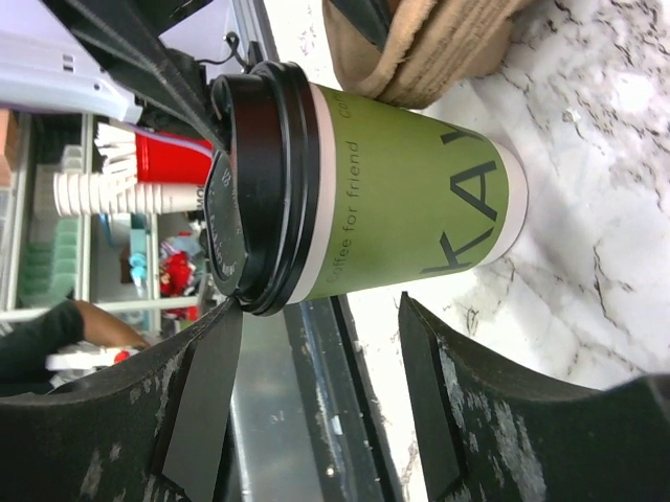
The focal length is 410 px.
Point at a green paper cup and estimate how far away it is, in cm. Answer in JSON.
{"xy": [345, 192], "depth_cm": 12.7}
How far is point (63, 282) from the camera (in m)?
2.054
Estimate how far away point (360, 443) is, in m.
0.330
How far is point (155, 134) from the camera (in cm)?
47.5
